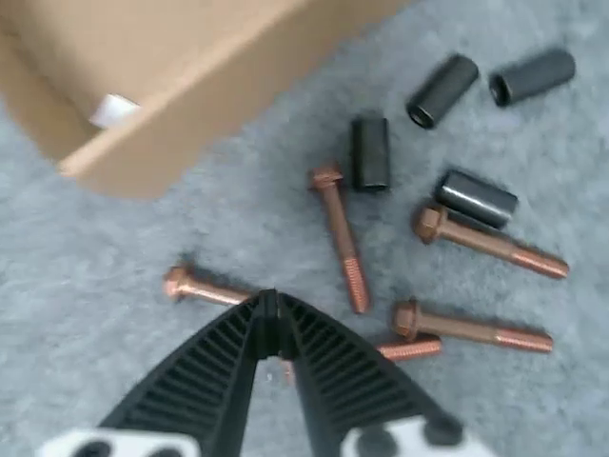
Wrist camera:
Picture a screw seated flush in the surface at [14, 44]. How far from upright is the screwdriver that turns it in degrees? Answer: 83
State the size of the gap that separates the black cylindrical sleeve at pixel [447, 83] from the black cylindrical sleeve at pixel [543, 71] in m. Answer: 0.009
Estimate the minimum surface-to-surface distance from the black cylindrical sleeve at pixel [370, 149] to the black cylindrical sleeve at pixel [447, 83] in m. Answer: 0.012
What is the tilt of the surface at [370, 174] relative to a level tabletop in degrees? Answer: 15
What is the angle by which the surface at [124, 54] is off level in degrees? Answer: 1
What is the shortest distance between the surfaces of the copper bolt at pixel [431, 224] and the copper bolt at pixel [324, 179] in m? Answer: 0.028
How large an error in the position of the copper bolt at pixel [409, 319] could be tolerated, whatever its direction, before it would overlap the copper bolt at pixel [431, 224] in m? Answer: 0.026
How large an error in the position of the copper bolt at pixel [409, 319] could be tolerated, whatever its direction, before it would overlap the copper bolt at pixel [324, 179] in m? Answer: 0.012
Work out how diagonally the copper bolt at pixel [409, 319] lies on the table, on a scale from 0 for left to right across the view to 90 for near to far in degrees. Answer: 15
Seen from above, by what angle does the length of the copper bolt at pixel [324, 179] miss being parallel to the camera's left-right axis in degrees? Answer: 77
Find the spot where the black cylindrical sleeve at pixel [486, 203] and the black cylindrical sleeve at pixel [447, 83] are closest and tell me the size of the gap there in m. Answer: 0.024
